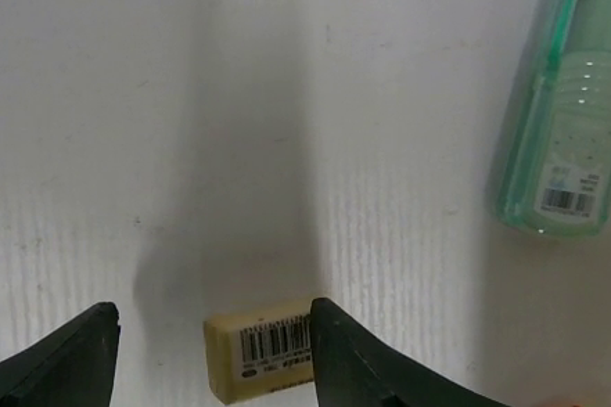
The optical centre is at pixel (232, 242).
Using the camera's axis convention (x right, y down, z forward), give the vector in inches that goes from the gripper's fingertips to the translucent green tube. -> [3.7, -2.3, -0.4]
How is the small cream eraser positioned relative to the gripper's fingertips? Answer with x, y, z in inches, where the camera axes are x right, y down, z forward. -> [0.5, 0.4, 0.0]
